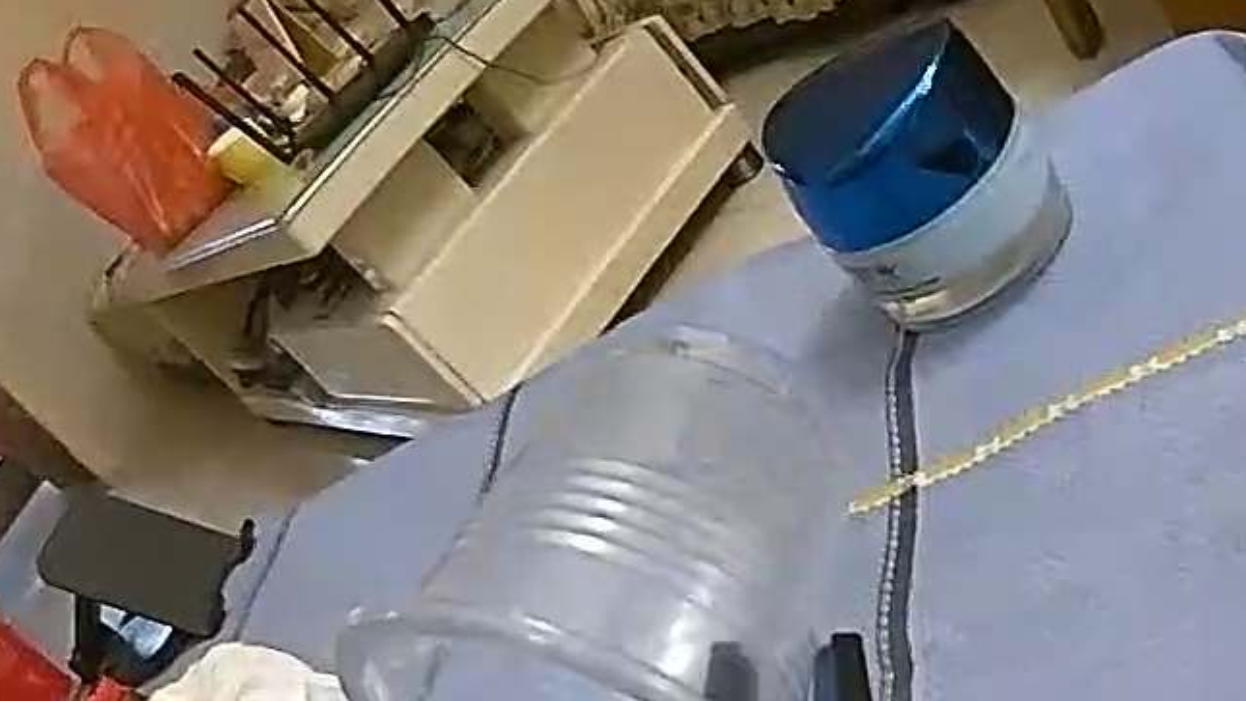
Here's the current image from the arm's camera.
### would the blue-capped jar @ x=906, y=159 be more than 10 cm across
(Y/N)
N

